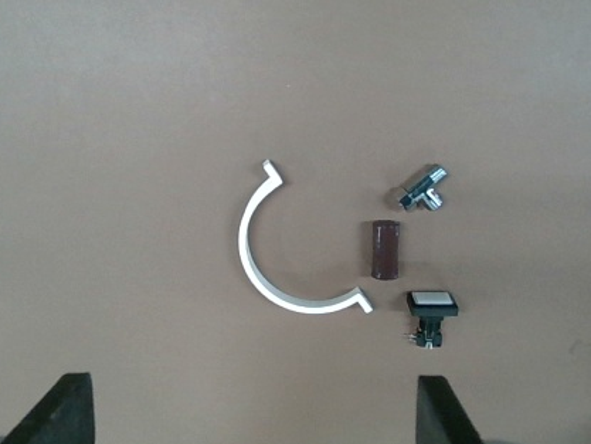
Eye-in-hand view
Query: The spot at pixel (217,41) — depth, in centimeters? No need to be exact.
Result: 57 centimeters, roughly.
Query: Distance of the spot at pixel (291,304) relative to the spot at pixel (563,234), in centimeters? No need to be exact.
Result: 31 centimeters
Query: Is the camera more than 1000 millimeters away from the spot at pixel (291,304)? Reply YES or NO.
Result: NO
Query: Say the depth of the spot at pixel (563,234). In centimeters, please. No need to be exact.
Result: 61 centimeters.
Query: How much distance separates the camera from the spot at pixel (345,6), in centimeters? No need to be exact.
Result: Around 56 centimeters.
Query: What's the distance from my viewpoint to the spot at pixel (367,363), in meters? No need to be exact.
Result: Maybe 0.65 meters.
